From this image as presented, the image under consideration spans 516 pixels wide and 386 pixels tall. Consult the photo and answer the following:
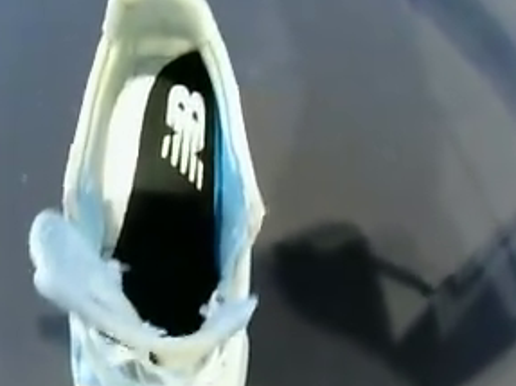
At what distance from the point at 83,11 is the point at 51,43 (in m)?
0.038

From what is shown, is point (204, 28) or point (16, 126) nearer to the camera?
point (204, 28)

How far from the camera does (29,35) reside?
0.248m

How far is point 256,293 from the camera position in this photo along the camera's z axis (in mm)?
247

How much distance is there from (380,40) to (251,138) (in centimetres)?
15.8

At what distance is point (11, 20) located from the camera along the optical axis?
0.810 ft

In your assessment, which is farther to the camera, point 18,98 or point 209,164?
point 18,98

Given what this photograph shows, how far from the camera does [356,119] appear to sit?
0.285m

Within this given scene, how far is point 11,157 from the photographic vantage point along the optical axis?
9.01 inches

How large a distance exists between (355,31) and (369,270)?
19.3 centimetres

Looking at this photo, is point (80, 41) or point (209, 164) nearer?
point (209, 164)

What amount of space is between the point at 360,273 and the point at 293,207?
68 mm

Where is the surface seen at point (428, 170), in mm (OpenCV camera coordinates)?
(143, -23, 292)

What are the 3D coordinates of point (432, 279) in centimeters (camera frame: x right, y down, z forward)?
(14.4, 6.0, 27.7)

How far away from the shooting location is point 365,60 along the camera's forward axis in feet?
0.975

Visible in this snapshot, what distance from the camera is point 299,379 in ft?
0.798

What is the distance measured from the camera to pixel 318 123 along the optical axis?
27.7 centimetres

